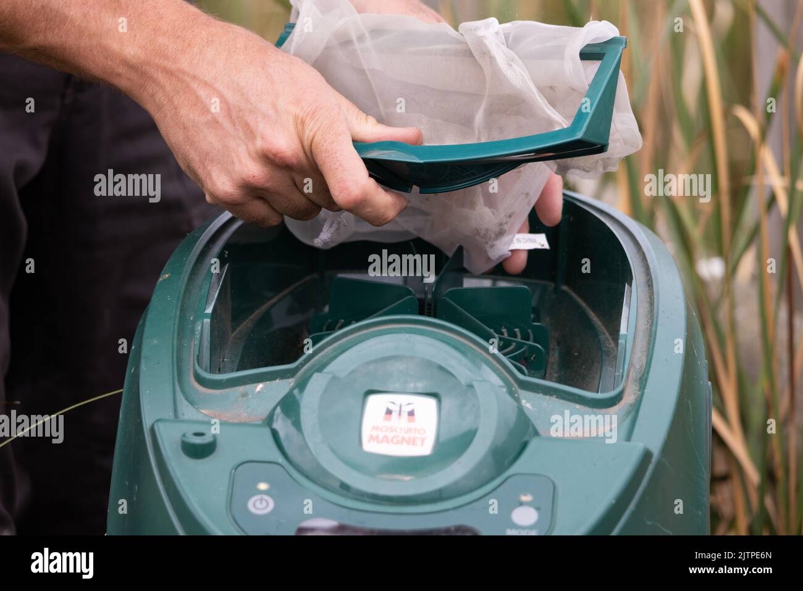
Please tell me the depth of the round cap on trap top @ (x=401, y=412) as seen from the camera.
Approx. 65.7 centimeters.
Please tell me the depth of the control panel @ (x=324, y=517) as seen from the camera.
Approx. 62.5 centimeters.
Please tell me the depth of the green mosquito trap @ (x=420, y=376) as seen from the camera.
Approx. 67.2 centimeters.
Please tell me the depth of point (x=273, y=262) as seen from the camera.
Approx. 86.9 centimeters.
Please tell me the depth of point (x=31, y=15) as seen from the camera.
Approx. 77.6 centimeters.
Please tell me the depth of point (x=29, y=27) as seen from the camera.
Approx. 78.0 centimeters.
